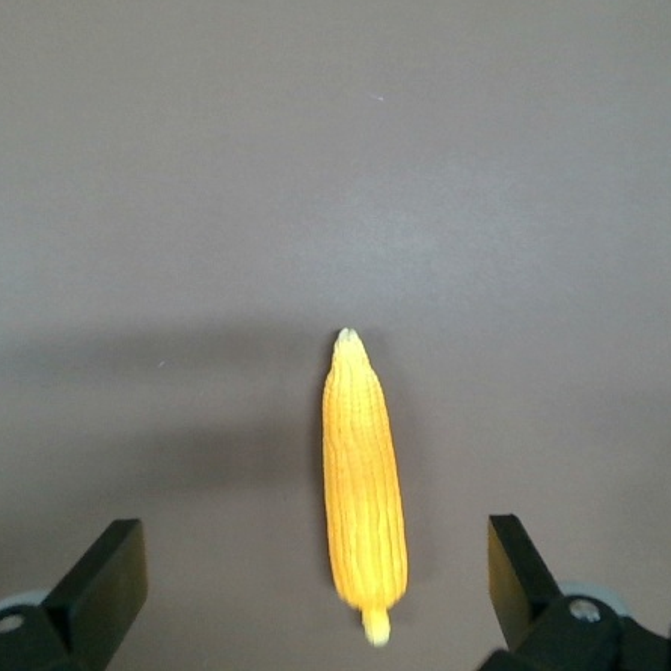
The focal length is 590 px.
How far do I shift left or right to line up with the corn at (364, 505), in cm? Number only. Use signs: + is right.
+1.7
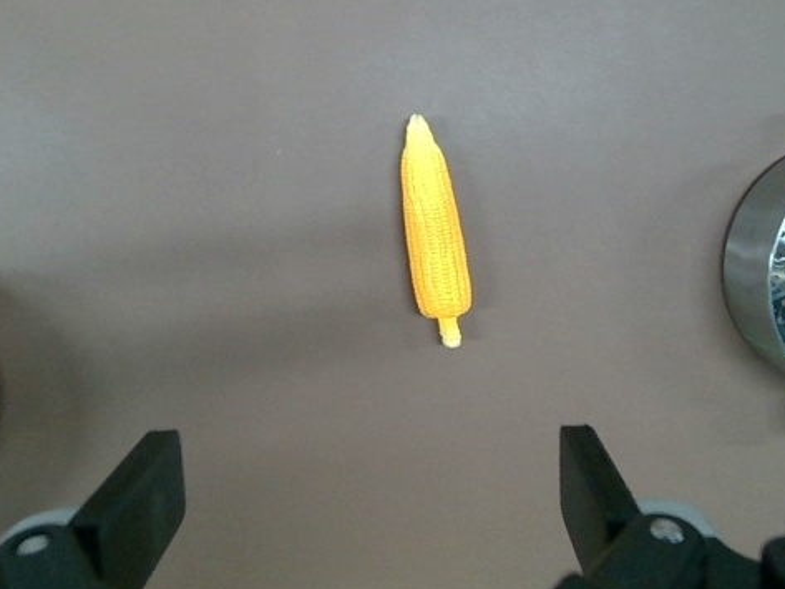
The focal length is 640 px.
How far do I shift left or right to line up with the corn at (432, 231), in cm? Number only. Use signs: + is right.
+2.8
